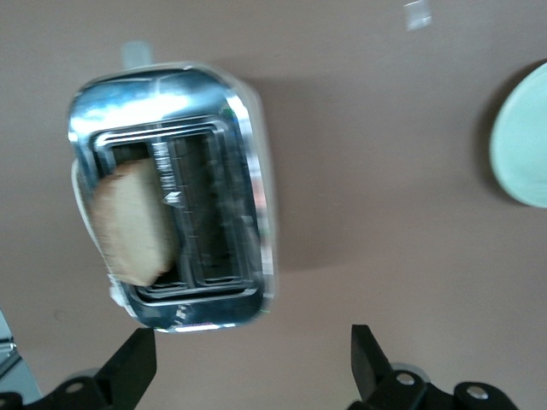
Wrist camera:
Input: Move the end effector until it points at the bread slice — how far in each direction, sideways and vertical? Tell me briefly.
Output: 11.1 cm left and 3.5 cm up should do it.
Input: How far in front of the tool tip does the bread slice sit along the approach axis, ignoring sideways offset? Tell me briefly.
Output: Still 11.9 cm.
